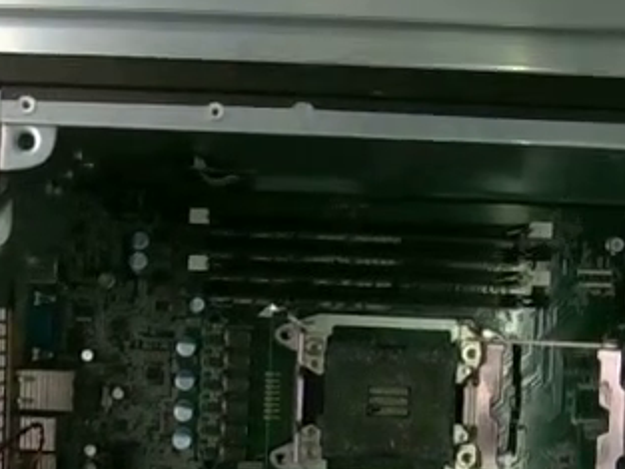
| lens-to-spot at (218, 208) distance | 351 mm |
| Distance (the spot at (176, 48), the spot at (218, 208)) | 88 mm |
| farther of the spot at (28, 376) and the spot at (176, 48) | the spot at (176, 48) |
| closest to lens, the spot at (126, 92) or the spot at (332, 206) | the spot at (126, 92) |
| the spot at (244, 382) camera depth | 345 mm |
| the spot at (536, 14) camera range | 410 mm |
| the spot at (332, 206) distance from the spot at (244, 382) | 87 mm |
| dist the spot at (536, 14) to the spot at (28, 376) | 291 mm |
